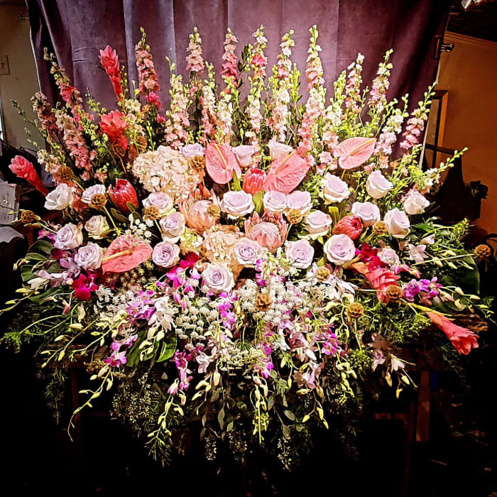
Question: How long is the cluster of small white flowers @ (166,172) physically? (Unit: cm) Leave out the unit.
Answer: 15

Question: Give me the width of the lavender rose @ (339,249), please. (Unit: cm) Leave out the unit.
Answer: 7

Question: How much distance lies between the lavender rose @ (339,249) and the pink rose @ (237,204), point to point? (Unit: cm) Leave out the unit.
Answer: 24

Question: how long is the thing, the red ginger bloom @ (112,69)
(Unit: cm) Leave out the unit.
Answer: 12

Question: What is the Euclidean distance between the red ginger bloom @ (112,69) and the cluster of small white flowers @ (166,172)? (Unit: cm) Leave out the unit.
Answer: 29

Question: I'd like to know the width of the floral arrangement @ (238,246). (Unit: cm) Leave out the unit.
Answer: 102

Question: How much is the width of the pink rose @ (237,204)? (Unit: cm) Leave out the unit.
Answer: 7

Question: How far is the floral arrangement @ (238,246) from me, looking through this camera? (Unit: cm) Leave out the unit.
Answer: 144

